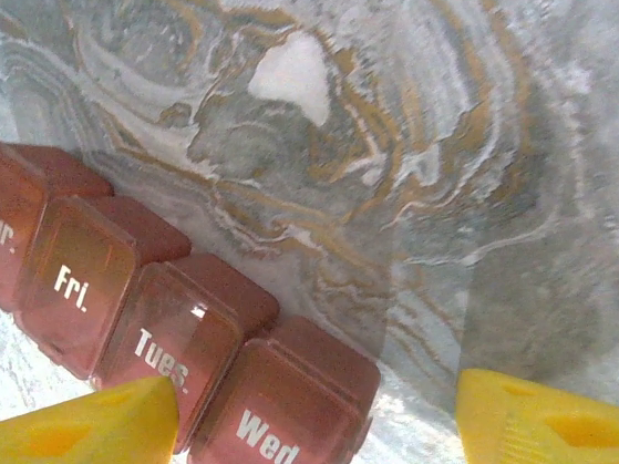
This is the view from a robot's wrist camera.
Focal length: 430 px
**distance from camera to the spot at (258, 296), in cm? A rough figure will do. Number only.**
10

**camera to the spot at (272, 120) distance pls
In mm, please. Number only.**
103

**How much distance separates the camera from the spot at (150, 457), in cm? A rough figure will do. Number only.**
8

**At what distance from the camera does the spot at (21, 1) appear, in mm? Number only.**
125

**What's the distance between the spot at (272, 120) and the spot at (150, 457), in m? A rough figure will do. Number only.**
0.08

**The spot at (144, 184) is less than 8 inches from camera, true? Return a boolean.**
true

